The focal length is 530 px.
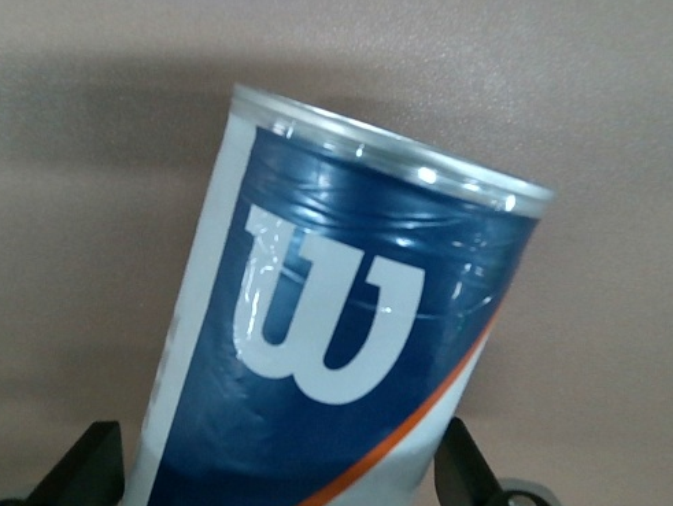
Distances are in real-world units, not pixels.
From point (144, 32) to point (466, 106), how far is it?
0.094m

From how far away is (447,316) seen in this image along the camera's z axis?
0.349 feet

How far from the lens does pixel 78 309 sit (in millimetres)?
166

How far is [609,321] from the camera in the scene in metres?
0.175

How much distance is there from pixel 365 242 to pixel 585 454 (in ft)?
0.466

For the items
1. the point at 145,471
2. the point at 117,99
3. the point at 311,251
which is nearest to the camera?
the point at 311,251

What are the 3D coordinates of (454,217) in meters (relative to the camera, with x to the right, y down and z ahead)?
(0.022, -0.007, 0.100)

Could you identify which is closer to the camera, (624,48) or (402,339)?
(402,339)

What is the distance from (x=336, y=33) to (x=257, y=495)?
0.388 feet

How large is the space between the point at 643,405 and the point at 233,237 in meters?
0.158

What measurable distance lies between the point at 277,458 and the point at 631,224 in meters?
0.128

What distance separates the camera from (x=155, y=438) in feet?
0.387

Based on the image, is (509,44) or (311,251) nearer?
(311,251)

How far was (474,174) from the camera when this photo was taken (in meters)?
0.101

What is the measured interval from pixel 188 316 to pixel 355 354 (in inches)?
1.45

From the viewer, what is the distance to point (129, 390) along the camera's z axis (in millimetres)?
175

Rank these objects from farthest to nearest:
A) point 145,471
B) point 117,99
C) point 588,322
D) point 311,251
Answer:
point 588,322 > point 117,99 > point 145,471 > point 311,251

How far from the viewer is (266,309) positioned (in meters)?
0.103

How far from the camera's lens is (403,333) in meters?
0.104

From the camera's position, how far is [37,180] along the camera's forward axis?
154 millimetres

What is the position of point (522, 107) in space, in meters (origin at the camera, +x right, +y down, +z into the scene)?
(0.054, -0.042, 0.154)

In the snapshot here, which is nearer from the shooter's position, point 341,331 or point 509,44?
point 341,331

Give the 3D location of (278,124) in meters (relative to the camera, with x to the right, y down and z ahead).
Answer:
(-0.011, -0.024, 0.097)
